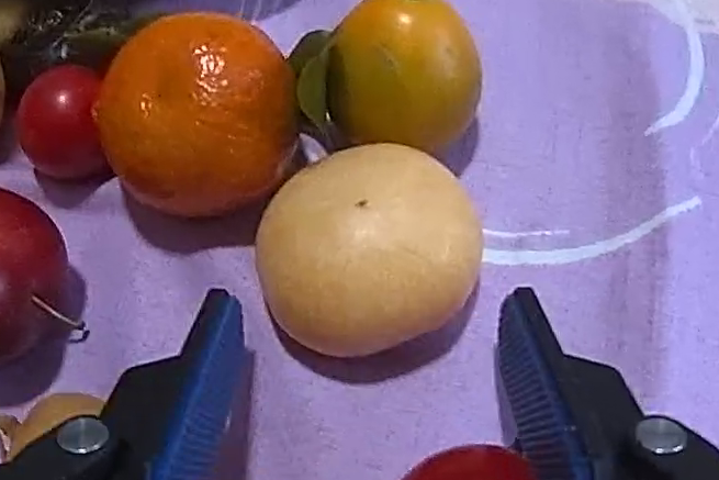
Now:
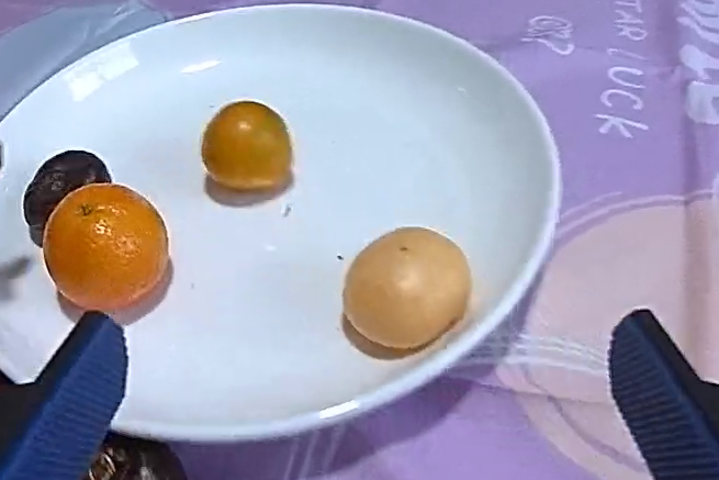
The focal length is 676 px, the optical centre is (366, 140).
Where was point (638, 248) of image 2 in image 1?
out of view
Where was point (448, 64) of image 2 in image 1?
out of view
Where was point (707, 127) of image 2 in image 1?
out of view
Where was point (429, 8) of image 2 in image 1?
out of view
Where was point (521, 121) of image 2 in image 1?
out of view
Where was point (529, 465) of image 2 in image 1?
out of view
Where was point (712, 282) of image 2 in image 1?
out of view
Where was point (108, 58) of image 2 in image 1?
out of view
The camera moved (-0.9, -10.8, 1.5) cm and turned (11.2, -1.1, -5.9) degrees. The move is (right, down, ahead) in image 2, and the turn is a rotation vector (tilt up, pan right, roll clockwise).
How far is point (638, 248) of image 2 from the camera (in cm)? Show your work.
Same point in image 1: out of view, so can't triangulate
Depth ≈ 26.7 cm
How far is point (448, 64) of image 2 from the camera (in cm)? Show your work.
Same point in image 1: out of view, so can't triangulate
Depth ≈ 32.9 cm
